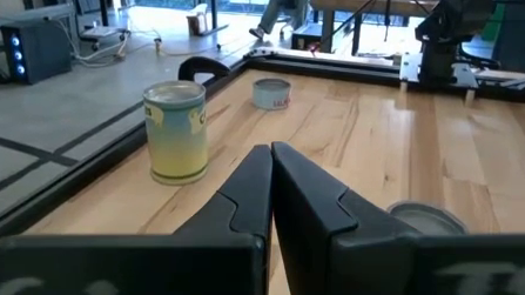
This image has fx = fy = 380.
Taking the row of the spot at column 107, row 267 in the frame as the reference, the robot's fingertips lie above it.
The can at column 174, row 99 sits 11.7in from the gripper's fingertips.
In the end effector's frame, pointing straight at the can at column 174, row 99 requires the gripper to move down.
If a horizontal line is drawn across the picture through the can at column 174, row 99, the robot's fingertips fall below it.
